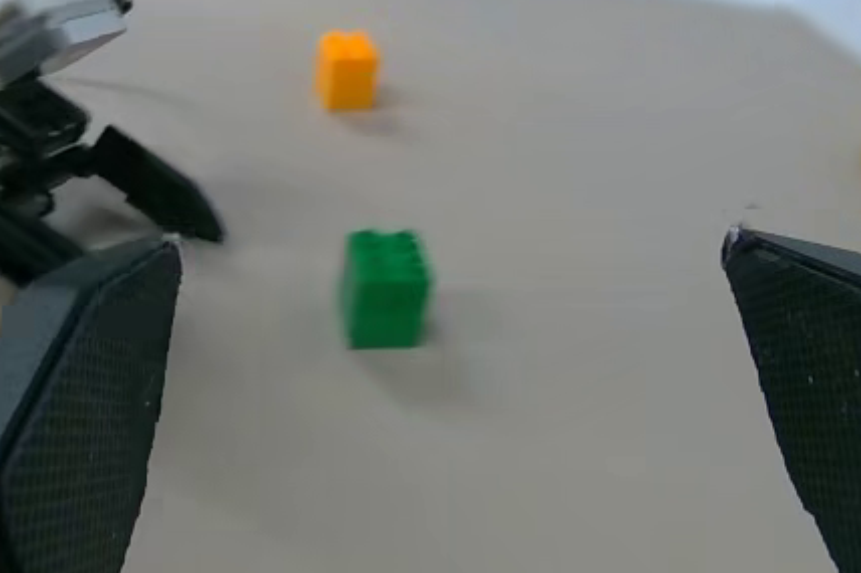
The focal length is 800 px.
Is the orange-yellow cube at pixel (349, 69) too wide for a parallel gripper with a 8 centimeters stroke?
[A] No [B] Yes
A
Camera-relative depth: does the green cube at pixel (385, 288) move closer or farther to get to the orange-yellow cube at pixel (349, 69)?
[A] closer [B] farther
B
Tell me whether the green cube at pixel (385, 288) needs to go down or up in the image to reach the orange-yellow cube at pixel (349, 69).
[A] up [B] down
A
